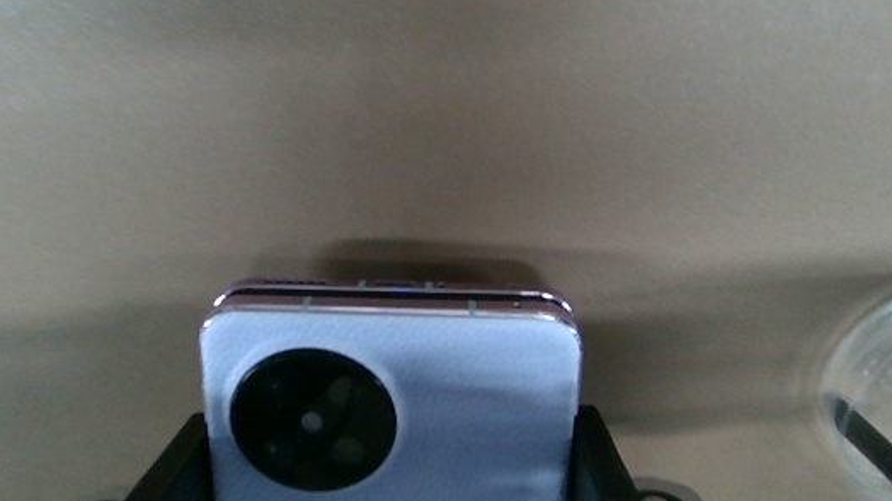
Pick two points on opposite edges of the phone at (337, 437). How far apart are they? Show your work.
True size ≈ 7.2 cm
Edges: (210, 437), (571, 437)
Size in the image = 571 − 210 = 361 px
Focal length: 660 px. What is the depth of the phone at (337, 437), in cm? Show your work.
Depth = focal length × true size / size in the image = 660 × 7.2 / 361 = 13.2 cm
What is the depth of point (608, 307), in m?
0.14
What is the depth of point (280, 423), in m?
0.13
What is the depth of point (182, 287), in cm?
14.8
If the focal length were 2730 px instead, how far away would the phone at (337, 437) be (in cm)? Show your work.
Depth = focal length × true size / size in the image = 2730 × 7.2 / 361 = 54.4 cm
